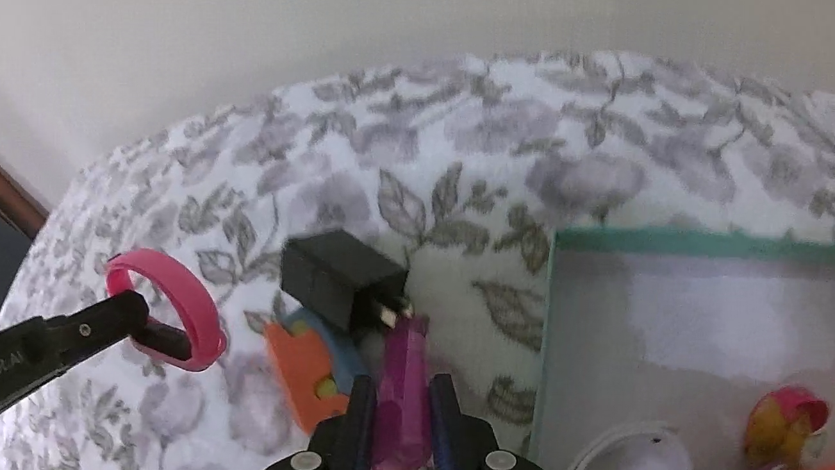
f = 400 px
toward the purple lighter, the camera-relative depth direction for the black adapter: closer
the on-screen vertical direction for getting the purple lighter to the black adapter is up
